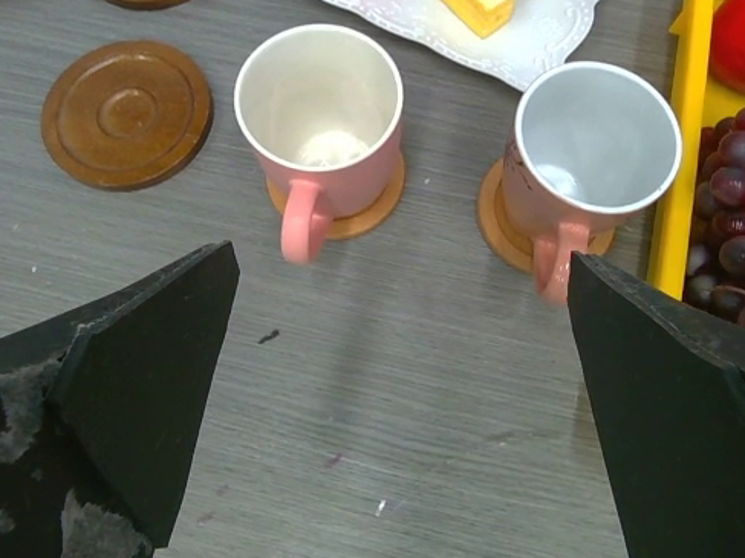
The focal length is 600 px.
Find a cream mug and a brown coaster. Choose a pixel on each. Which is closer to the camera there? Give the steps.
Cream mug: pixel (320, 89), depth ≈ 34.0 cm
Brown coaster: pixel (129, 109), depth ≈ 39.8 cm
Depths: 34.0 < 39.8
Answer: cream mug
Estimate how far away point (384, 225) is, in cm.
38.1
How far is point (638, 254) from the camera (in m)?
0.380
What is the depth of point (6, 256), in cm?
36.5
